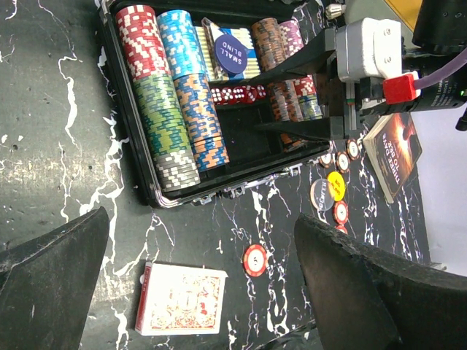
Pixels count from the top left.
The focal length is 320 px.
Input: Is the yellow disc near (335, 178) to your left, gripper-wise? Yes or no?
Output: no
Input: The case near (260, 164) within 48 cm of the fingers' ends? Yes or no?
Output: yes
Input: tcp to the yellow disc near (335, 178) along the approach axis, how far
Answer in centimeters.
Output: 25.2 cm along the approach axis.
